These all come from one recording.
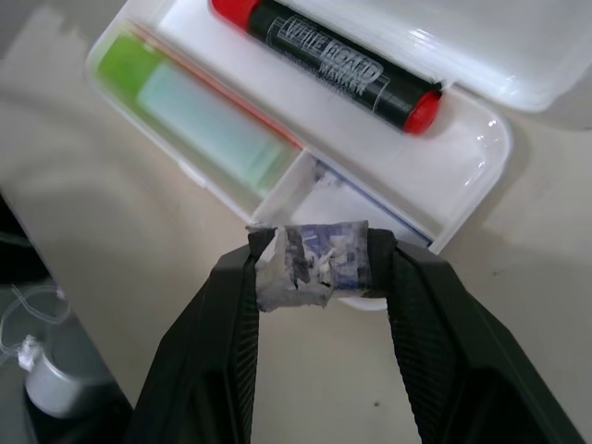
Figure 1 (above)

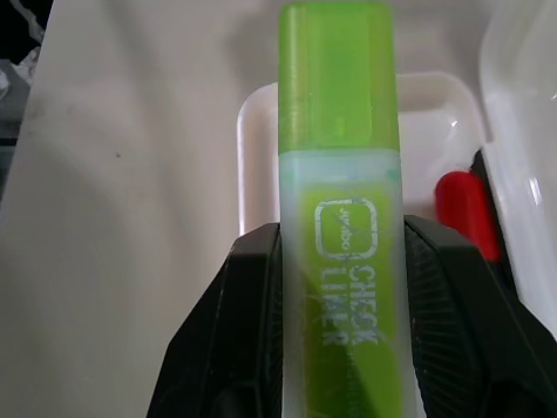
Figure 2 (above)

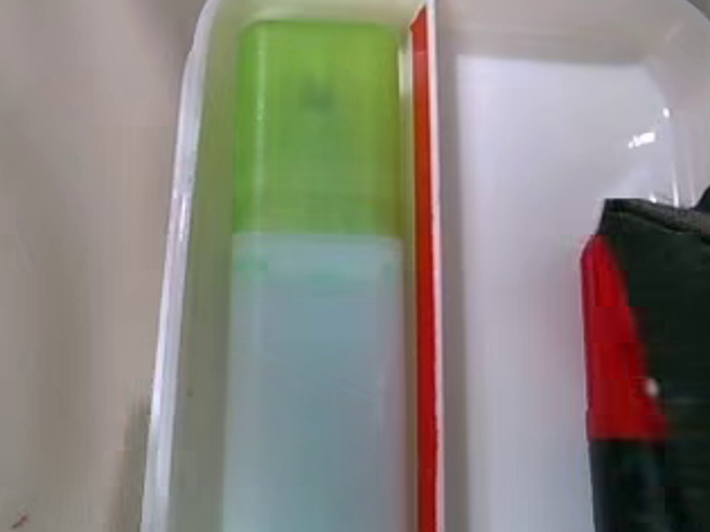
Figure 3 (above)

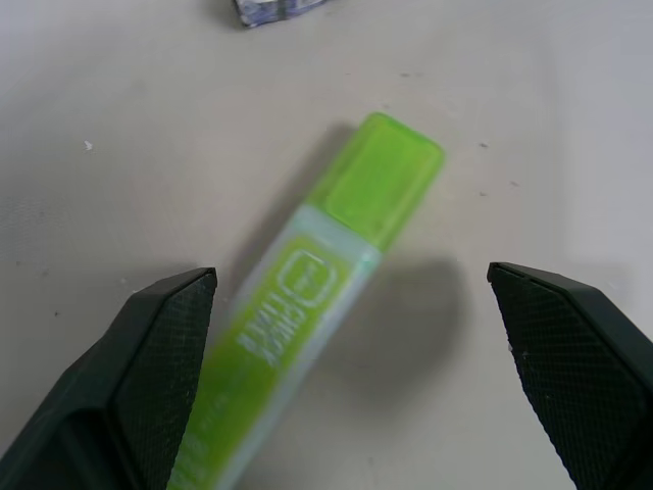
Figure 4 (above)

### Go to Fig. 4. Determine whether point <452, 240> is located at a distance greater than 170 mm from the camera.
no

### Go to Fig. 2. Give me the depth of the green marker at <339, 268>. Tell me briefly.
I'd estimate 85 mm.

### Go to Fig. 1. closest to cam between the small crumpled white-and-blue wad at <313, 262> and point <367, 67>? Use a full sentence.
The small crumpled white-and-blue wad at <313, 262> is nearer the lens.

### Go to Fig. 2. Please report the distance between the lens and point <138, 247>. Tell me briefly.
The depth is 194 mm.

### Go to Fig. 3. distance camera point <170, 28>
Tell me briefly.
Its depth is about 177 mm.

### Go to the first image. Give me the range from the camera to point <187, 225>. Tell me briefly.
It's about 206 mm away.

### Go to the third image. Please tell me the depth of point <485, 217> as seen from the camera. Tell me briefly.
I'd estimate 173 mm.

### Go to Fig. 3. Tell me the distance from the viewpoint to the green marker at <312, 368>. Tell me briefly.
It's about 161 mm away.

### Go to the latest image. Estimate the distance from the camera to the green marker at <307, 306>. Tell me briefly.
About 101 mm from the camera.

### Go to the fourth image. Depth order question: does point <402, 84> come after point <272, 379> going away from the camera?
yes

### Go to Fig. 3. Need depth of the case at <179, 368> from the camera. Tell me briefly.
The depth is 163 mm.

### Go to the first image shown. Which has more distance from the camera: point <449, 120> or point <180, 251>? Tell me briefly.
The farther one is point <180, 251>.

